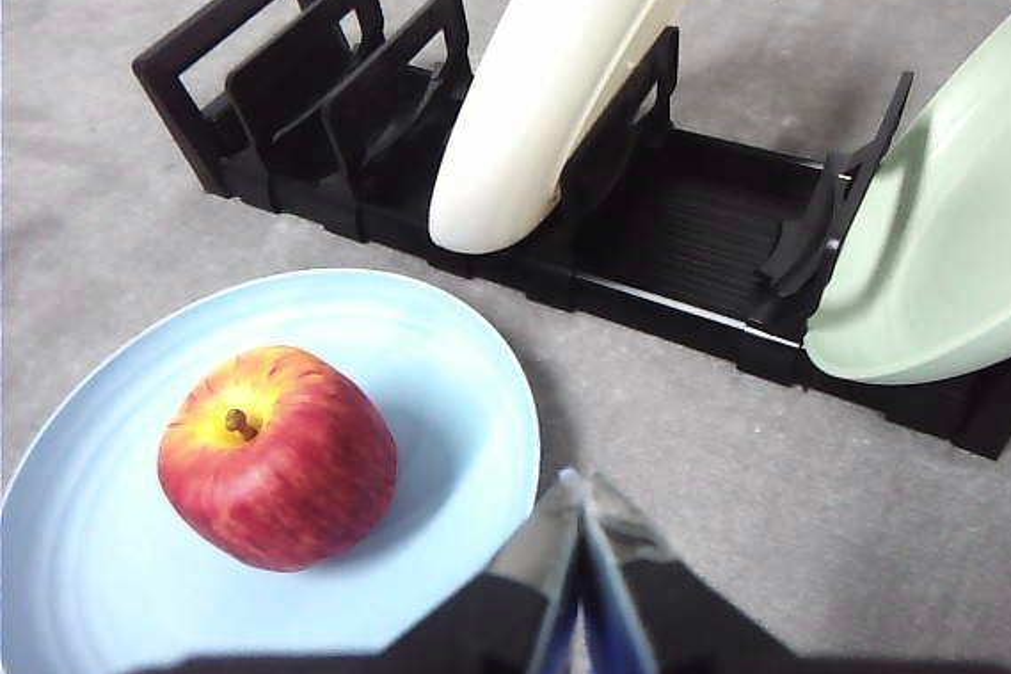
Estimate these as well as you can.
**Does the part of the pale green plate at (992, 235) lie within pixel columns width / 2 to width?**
yes

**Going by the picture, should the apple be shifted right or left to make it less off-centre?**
right

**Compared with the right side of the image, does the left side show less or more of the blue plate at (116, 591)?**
more

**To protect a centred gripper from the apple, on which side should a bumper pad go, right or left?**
left

